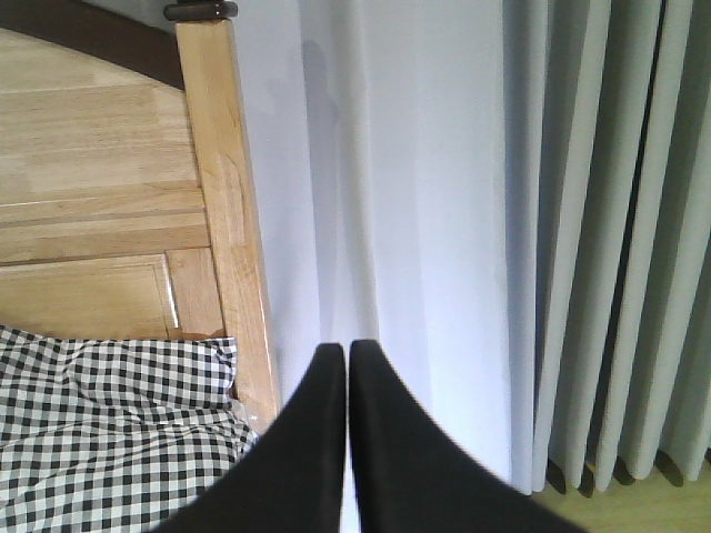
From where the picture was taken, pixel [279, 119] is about 84.6 centimeters away.
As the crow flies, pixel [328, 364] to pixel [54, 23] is 72.4 centimeters.
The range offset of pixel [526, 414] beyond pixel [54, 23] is 44.4 centimeters.
